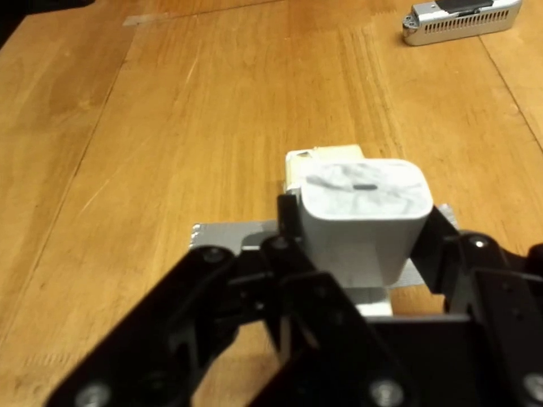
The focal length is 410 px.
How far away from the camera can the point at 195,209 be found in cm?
26.3

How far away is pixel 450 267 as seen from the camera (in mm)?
130

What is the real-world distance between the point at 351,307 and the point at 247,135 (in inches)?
8.75

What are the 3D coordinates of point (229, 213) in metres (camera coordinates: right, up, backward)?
(-0.026, -0.006, -0.255)

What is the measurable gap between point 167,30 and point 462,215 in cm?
33.6

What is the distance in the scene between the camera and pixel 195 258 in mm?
114

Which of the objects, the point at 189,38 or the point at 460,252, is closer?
the point at 460,252

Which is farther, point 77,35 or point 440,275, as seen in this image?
point 77,35

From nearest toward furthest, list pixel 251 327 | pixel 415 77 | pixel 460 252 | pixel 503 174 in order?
pixel 460 252 → pixel 251 327 → pixel 503 174 → pixel 415 77

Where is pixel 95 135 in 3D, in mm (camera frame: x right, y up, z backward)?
(-137, 53, -329)

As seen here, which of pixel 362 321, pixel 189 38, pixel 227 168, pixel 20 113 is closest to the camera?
pixel 362 321

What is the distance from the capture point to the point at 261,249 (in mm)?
125

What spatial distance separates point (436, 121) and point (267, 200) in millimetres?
126

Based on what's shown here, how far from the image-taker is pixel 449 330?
9.4 cm

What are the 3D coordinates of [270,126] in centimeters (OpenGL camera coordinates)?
(0.0, 5.6, -30.1)

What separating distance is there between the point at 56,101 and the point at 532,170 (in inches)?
14.58

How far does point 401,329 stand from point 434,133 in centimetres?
20.5

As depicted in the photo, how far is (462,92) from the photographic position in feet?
0.944

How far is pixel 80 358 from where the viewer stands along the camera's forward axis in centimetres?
21.3

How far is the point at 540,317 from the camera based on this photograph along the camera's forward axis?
0.087m

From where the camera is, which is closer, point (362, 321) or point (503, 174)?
point (362, 321)

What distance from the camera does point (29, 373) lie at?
0.697ft

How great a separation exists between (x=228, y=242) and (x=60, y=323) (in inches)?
3.90
